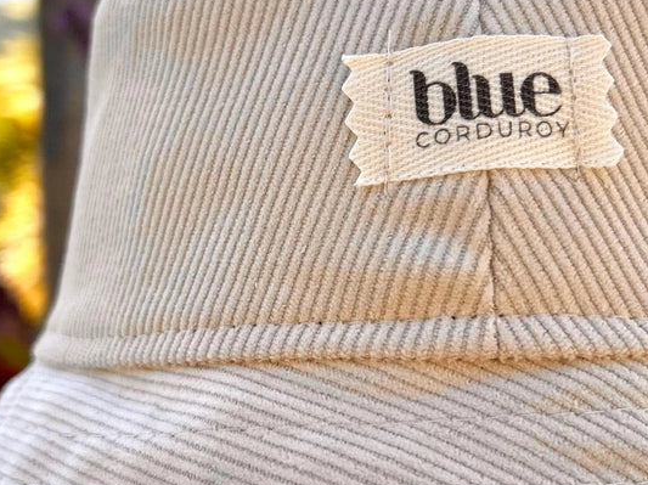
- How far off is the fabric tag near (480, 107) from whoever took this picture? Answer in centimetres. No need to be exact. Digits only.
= 30
